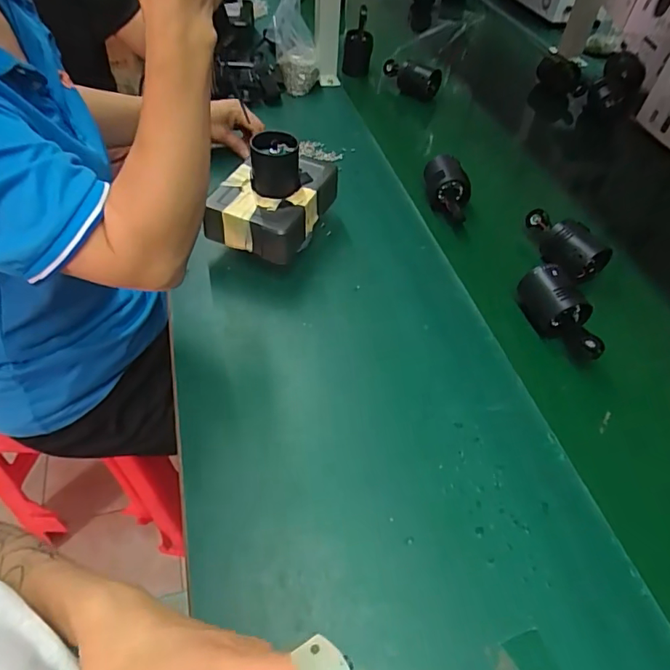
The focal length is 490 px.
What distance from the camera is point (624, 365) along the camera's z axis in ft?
3.47

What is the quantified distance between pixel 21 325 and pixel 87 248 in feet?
0.69

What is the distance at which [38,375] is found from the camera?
607 mm

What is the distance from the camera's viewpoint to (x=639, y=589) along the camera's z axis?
1.281 feet

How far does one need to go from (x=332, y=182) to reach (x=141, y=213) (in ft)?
0.89

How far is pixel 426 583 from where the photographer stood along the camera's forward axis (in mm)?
385

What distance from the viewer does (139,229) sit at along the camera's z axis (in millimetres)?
426

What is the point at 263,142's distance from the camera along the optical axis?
0.57 metres

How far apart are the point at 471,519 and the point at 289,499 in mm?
156

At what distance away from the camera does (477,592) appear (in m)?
0.38

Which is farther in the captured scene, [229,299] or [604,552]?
[229,299]

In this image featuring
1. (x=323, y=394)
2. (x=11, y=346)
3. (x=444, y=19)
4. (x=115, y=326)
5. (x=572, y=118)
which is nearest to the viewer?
(x=323, y=394)

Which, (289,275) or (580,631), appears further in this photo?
(289,275)

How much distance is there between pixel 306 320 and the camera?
551 mm

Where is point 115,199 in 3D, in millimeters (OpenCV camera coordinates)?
(-185, -115, 417)

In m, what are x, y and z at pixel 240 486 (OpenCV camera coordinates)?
(-0.083, 0.133, 0.433)

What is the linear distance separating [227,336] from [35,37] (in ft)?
1.27

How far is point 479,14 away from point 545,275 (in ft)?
4.86

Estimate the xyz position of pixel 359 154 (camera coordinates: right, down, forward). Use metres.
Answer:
(0.040, -0.298, 0.813)

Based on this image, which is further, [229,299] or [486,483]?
[229,299]

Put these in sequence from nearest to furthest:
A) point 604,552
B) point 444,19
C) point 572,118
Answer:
point 604,552 → point 572,118 → point 444,19

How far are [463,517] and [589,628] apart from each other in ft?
0.38

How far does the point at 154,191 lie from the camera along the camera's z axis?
420 millimetres
